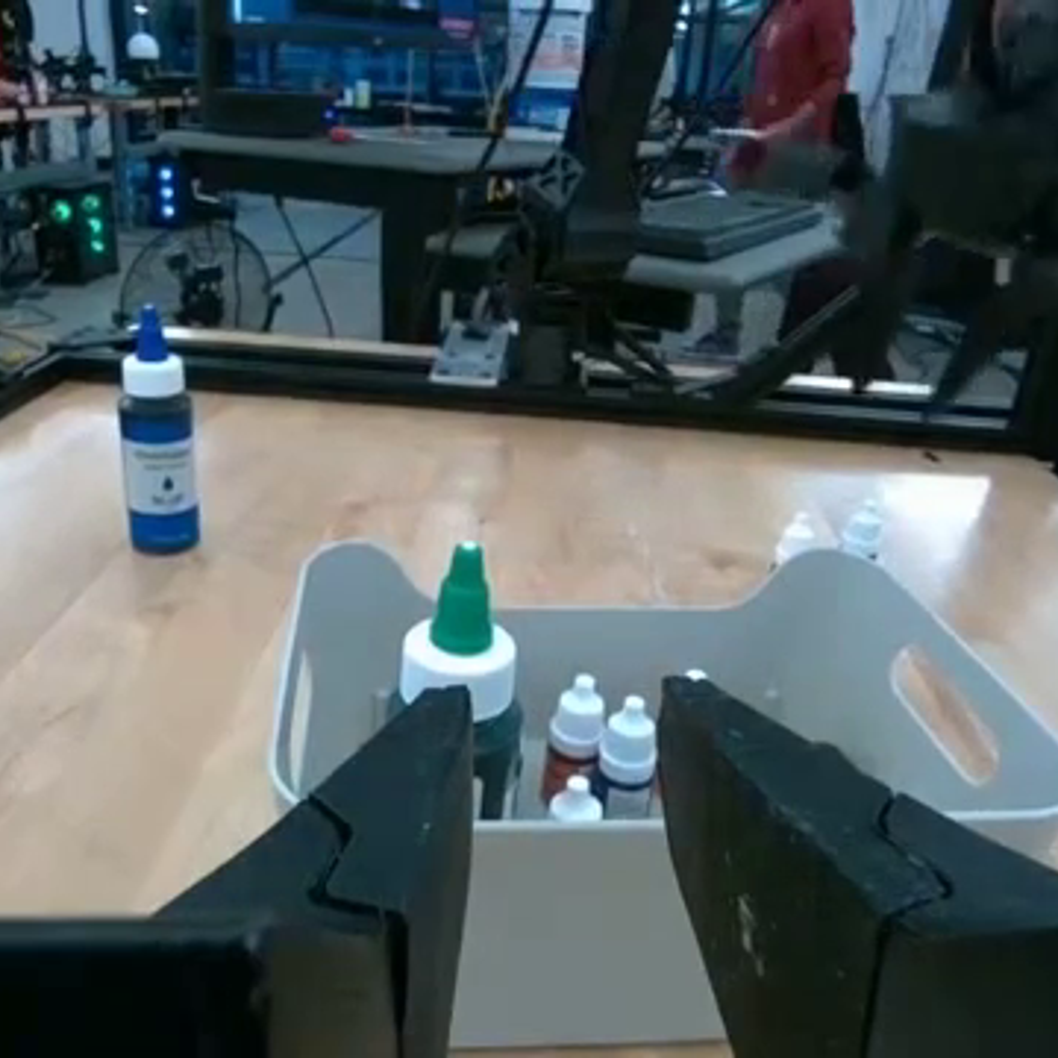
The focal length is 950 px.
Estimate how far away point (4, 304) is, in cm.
358.6
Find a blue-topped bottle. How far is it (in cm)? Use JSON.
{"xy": [157, 409], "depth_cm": 43.2}
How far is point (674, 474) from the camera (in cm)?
59.8
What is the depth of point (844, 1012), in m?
0.064
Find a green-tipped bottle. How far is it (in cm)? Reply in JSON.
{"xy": [456, 648], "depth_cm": 24.4}
